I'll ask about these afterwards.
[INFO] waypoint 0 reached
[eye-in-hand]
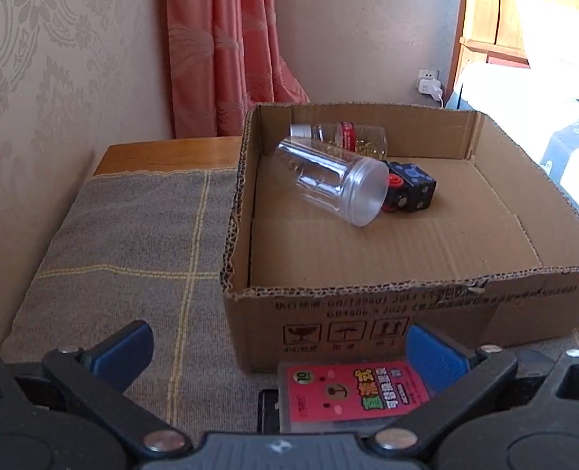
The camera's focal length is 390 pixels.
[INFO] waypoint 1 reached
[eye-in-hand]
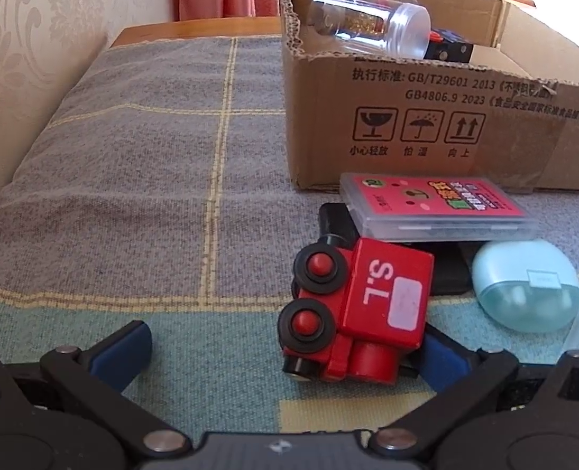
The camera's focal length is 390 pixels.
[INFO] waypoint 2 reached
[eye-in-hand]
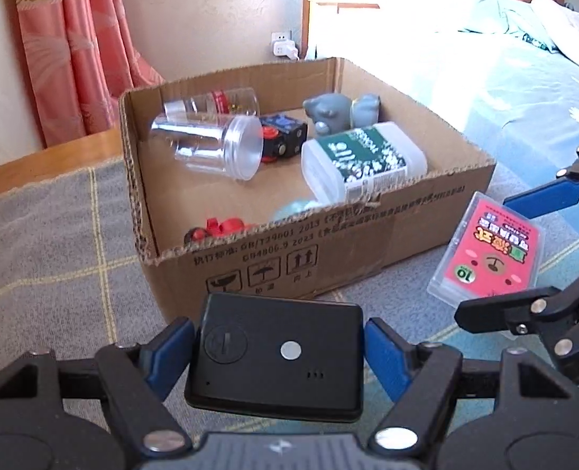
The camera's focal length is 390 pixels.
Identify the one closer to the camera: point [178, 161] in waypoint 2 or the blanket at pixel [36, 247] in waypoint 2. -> Looking at point [178, 161] in waypoint 2 and the blanket at pixel [36, 247] in waypoint 2, what sits nearer the lens is the blanket at pixel [36, 247] in waypoint 2.
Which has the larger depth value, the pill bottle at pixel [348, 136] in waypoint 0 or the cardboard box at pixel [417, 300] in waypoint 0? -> Of the pill bottle at pixel [348, 136] in waypoint 0 and the cardboard box at pixel [417, 300] in waypoint 0, the camera is farther from the pill bottle.
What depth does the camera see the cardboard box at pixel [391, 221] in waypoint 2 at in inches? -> The distance from the camera to the cardboard box at pixel [391, 221] in waypoint 2 comes out to 9.7 in.
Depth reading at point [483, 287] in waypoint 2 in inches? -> The distance from the camera to point [483, 287] in waypoint 2 comes out to 7.1 in.
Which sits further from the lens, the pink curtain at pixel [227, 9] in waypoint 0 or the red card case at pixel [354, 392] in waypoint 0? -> Of the two, the red card case at pixel [354, 392] in waypoint 0 and the pink curtain at pixel [227, 9] in waypoint 0, the farther is the pink curtain.
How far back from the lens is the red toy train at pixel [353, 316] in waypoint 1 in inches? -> From the lens, the red toy train at pixel [353, 316] in waypoint 1 is about 5.0 in away.
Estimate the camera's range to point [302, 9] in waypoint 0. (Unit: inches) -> Point [302, 9] in waypoint 0 has a depth from the camera of 47.8 in.
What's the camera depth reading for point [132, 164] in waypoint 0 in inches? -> The distance between the lens and point [132, 164] in waypoint 0 is 16.7 in.
